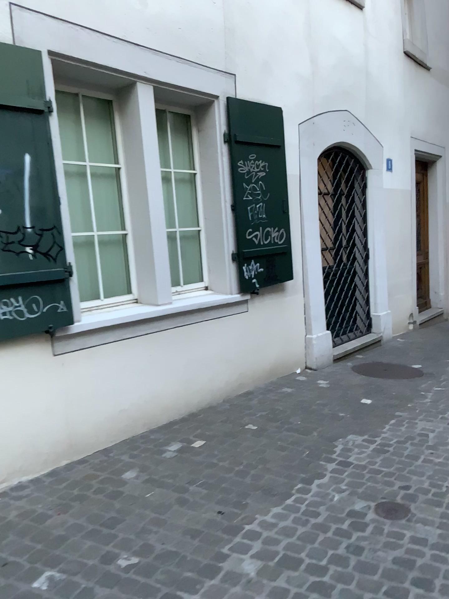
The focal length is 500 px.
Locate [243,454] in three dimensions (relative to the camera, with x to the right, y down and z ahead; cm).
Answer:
(13, 103, 320)

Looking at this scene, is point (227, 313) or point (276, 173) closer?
point (227, 313)

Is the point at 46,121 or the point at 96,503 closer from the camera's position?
the point at 96,503

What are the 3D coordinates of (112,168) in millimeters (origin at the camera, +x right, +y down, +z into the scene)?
(-854, -955, 3826)

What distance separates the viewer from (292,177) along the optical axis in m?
4.97

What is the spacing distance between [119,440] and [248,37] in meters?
3.61

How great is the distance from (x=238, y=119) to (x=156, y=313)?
190cm

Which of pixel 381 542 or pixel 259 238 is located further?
pixel 259 238

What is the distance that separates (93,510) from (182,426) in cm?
123

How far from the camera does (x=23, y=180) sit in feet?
9.47

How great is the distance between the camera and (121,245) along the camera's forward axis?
12.9 feet

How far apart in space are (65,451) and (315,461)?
5.18ft

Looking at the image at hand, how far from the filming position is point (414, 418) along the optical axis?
12.1 ft

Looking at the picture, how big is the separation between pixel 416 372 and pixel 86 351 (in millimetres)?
3268

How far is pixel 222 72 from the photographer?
4.24 meters

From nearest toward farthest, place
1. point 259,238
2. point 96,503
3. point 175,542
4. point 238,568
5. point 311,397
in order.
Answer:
point 238,568 < point 175,542 < point 96,503 < point 311,397 < point 259,238

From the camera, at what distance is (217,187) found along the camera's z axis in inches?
171

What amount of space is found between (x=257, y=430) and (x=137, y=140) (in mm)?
2314

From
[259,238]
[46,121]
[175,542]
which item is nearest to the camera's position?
[175,542]

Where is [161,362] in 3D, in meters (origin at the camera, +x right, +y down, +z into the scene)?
(-0.48, 0.54, 3.84)

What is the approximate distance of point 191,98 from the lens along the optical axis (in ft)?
13.8

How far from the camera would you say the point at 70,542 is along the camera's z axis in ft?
7.54

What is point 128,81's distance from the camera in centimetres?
367
